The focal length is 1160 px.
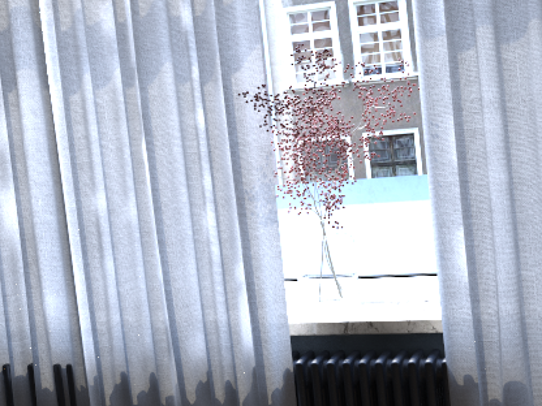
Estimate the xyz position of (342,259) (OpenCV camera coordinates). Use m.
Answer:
(0.20, 0.17, 3.42)

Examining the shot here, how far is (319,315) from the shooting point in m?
3.44

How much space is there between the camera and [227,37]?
3199 mm

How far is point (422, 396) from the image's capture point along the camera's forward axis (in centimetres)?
330

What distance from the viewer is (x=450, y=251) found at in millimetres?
3134

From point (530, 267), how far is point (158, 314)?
106 cm

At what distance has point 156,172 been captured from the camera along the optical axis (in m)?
3.31

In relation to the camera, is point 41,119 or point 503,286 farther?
point 41,119

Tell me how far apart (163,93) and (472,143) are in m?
0.88

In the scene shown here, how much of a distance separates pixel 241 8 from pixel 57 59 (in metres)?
0.59

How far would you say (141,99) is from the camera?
10.8 ft

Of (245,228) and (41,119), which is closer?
(245,228)

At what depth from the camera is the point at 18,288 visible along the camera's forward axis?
3594 millimetres

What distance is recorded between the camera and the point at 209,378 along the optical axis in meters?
3.42

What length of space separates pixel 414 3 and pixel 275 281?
2.84ft

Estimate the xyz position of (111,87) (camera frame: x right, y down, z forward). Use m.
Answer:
(-0.47, -0.34, 3.34)

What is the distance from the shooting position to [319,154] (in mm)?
3615

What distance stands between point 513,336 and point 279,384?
2.19 feet

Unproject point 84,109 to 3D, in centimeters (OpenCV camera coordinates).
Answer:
(-55, -28, 338)

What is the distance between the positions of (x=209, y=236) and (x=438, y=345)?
0.73 m
